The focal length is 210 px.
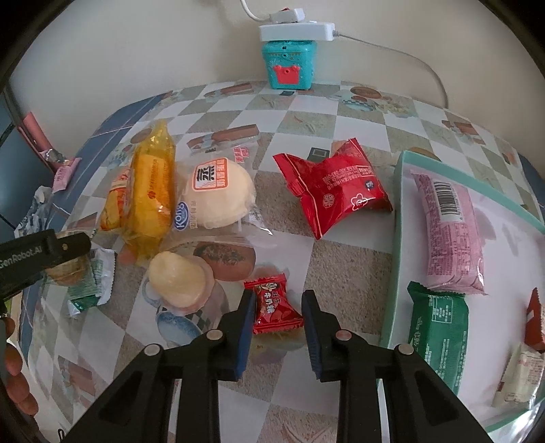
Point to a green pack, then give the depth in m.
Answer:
(435,330), 0.089 m

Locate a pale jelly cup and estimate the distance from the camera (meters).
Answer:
(177, 276), 0.122 meters

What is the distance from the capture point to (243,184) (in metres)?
0.15

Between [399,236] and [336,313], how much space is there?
67 millimetres

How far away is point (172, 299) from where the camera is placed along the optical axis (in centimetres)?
12.7

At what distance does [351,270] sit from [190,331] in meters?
0.12

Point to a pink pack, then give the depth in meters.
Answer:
[449, 234], 0.108 meters

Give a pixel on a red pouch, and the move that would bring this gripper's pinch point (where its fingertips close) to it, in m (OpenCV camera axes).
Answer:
(337, 187), offset (0.039, -0.071, 0.001)

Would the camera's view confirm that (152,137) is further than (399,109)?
No

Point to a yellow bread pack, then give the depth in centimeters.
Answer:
[149,190], 12.8 centimeters

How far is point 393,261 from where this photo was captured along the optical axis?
5.29 inches

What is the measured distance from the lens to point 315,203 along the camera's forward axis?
14.1 cm

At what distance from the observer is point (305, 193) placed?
0.14 meters

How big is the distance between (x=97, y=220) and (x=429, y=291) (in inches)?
13.75

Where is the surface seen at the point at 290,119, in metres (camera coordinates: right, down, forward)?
(0.018, -0.154, 0.235)

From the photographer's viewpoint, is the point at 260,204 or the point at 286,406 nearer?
the point at 286,406

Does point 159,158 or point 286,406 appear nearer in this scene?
point 286,406

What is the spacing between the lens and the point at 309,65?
0.24 meters

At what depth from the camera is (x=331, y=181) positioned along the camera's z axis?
0.13 meters

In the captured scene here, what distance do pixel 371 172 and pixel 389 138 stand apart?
4.43 inches

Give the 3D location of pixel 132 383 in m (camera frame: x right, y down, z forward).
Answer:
(-0.049, 0.049, 0.046)

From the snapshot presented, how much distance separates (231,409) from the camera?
106mm

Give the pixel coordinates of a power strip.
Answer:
(296, 32)
